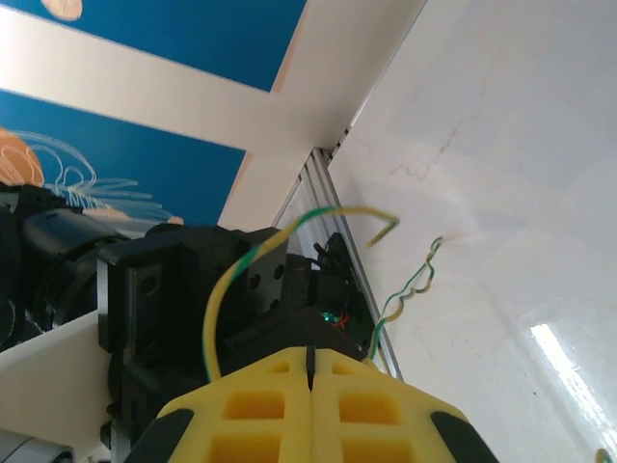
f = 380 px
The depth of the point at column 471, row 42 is 41.7 centimetres.
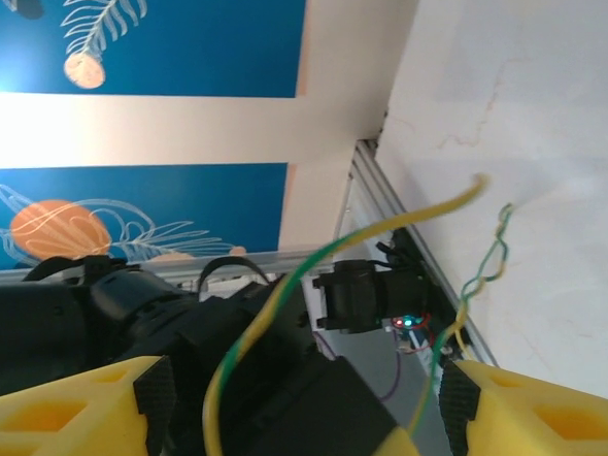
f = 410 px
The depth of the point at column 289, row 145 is 70.5 centimetres.
